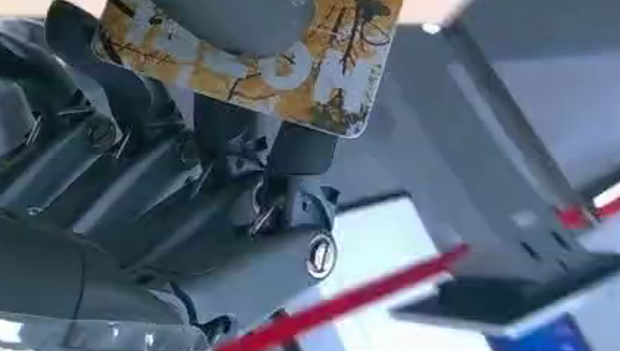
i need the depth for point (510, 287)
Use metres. 1.27 m.
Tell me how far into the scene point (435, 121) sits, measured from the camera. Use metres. 1.43 m.
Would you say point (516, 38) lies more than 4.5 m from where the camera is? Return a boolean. False
